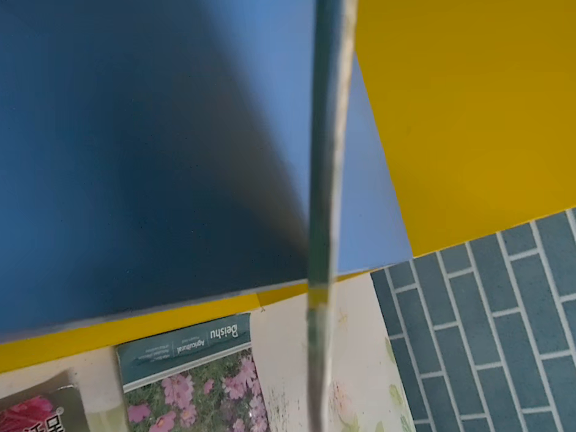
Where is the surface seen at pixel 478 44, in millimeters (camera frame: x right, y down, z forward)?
(115, -95, 247)

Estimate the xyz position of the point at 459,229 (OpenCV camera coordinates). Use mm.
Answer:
(110, 10, 255)

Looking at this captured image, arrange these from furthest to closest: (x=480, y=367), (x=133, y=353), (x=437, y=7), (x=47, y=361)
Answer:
1. (x=480, y=367)
2. (x=437, y=7)
3. (x=133, y=353)
4. (x=47, y=361)

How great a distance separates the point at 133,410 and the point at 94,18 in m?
0.195

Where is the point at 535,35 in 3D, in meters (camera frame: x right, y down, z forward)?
(0.141, -0.094, 0.231)

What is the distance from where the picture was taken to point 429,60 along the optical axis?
0.263 metres

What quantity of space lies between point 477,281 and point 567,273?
10.9 cm

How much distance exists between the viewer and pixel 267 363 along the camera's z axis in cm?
33.5

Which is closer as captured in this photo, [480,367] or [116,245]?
[116,245]

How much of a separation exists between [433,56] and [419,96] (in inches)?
0.92

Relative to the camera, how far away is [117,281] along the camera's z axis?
8.9 centimetres

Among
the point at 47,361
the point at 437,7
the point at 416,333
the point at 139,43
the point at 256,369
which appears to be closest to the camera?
the point at 139,43

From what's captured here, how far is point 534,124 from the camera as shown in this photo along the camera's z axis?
0.760ft

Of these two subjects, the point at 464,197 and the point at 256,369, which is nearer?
the point at 464,197

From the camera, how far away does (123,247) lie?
92 millimetres

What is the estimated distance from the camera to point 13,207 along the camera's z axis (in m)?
0.077

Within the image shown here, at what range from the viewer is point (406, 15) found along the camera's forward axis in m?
0.272

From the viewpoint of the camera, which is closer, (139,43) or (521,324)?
(139,43)

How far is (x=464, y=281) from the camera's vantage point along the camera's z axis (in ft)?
1.835

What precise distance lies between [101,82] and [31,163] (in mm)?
29

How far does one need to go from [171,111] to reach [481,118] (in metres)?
0.199

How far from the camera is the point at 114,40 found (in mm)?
110

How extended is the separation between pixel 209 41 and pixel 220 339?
0.676 feet
